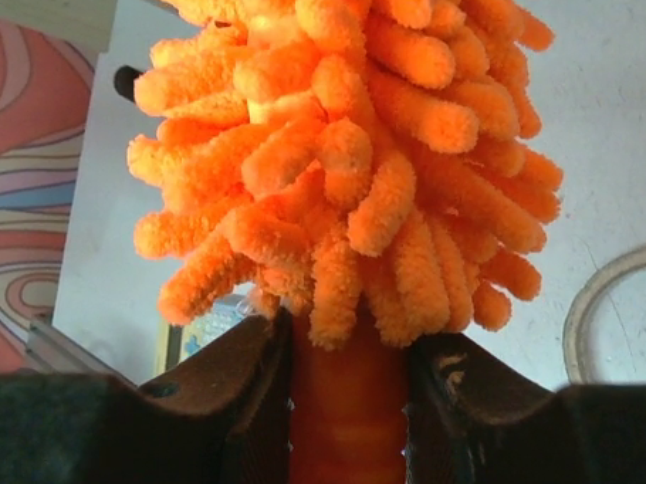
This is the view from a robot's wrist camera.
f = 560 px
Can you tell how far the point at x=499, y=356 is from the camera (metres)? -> 0.290 m
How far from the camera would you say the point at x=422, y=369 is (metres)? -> 0.091 m
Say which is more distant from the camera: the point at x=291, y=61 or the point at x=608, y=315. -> the point at x=608, y=315
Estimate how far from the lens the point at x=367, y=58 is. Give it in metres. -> 0.102 m
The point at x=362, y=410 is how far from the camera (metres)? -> 0.106 m
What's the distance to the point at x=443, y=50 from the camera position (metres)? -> 0.095 m
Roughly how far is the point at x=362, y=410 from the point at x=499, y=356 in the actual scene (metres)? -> 0.204 m
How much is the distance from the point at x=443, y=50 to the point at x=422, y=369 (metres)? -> 0.054 m
